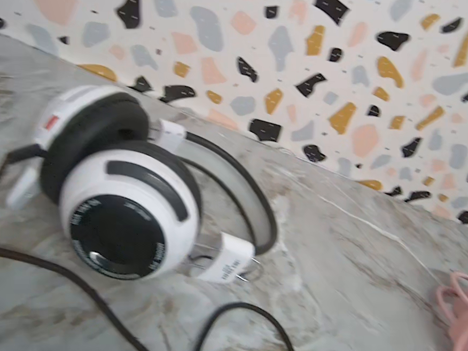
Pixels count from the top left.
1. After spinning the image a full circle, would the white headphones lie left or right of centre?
left
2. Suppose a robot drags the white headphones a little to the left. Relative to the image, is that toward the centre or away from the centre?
away from the centre
